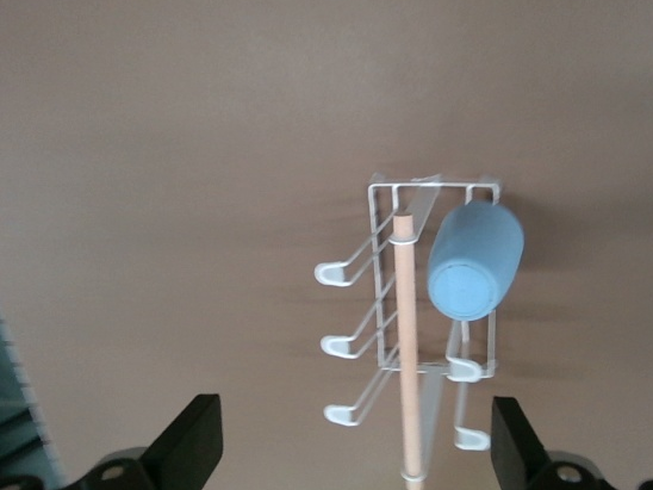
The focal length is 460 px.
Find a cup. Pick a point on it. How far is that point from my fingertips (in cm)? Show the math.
Where the fingertips would meet: at (356, 424), depth ≈ 16.4 cm
Cup: at (476, 264), depth ≈ 33.2 cm
Forward = object depth - fingertip depth = 33.2 - 16.4 = 16.8 cm
Right of the fingertips ≈ 7.6 cm
Down from the fingertips ≈ -5.2 cm
Distance = √(forward² + right² + down²) = √(16.8² + 7.6² + (-5.2)²) = 19.2 cm
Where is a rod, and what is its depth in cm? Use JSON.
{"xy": [405, 340], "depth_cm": 34.9}
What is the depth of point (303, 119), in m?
0.492
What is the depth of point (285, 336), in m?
0.595
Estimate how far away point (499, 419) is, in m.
0.140
